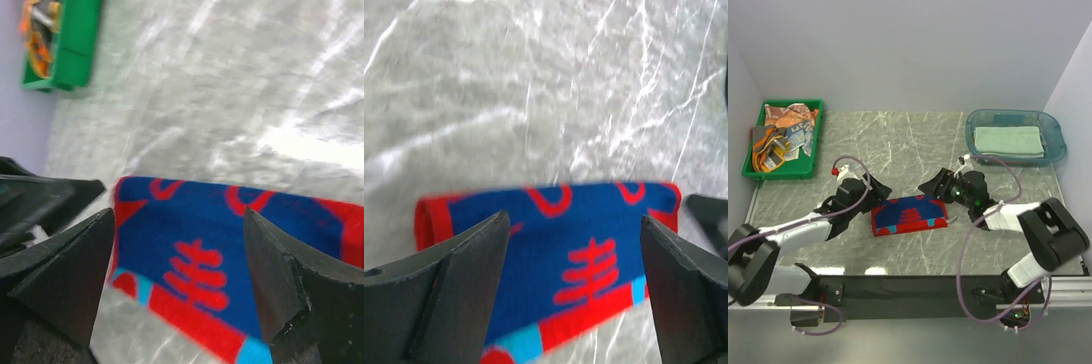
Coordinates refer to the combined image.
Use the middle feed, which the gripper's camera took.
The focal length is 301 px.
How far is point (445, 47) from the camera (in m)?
0.172
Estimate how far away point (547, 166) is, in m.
0.229
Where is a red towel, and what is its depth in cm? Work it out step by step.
Pixel: (548, 264)
Edges: (546, 186), (558, 345)
Apparent size = √((558 − 546)² + (345 − 186)²) = 159 px
Real size ≈ 12.2 cm
Distance = focal length × real size ÷ apparent size = 301 × 12.2 ÷ 159 = 23.1 cm
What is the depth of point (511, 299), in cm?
19.9
